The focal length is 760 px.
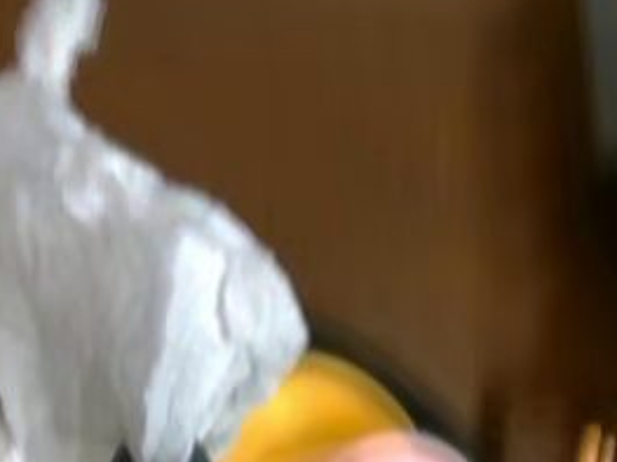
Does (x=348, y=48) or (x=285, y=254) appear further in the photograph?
(x=348, y=48)

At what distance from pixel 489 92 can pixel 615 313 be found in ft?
0.435

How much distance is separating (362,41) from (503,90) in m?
0.086

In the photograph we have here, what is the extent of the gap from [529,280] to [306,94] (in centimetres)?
14.7

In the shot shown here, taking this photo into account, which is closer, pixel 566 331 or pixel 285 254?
pixel 285 254

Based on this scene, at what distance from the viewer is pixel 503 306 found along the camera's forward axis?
0.401 m

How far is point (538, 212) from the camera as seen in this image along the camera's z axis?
0.428 meters

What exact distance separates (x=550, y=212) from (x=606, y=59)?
10.6 centimetres

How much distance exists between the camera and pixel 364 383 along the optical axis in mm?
342

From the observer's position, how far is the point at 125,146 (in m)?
0.342

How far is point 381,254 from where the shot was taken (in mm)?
381

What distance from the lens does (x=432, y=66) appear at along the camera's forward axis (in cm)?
42.7

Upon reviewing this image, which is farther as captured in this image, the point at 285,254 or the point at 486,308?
the point at 486,308

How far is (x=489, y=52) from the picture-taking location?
446 mm

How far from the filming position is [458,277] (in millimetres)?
395

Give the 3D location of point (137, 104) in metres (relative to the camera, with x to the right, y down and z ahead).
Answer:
(-0.081, -0.060, 0.351)

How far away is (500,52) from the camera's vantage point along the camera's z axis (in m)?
0.449

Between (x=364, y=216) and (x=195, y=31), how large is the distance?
0.124 m

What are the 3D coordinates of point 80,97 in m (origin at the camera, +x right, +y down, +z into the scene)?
(-0.105, -0.062, 0.340)

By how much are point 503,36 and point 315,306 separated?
202 mm

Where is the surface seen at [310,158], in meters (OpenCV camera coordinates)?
(0.000, -0.036, 0.380)
